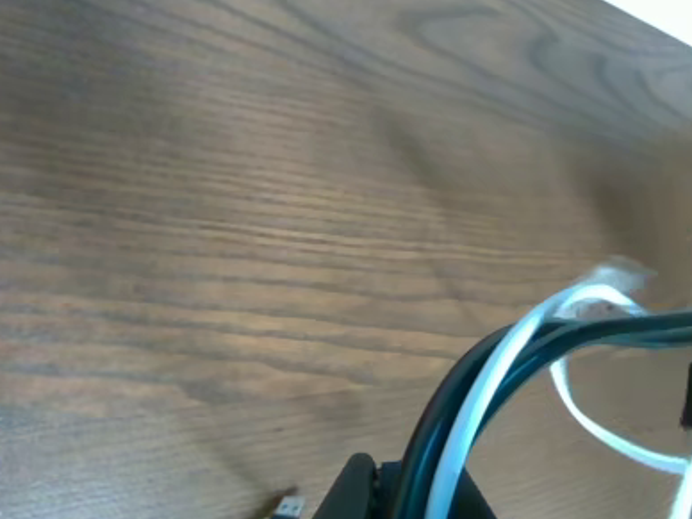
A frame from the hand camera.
Which lies at the greater depth: the spot at (31, 102) or the spot at (669, 68)?
spot at (669, 68)
Tell me which of the spot at (596, 400) and the spot at (193, 8) is more distant from the lens.
spot at (596, 400)
Please tell me the depth of the spot at (106, 448) as seen from the camera. Measure in inches. A rough figure will do. Digits only.
10
I'm trying to tell which is farther from the camera, the spot at (425, 268) or the spot at (669, 38).
spot at (669, 38)
What's the 3D distance the spot at (669, 68) to the spot at (106, 448), in inches? A rough figure will do. Digits only.
26
Measure the spot at (596, 400) to the spot at (425, 268), straight line. Measure in inches. A rough figure will do. Digits only.
8
Next, the distance between the spot at (193, 8) and the spot at (31, 102). Measure in inches. A rough figure will do. Digits only.
4
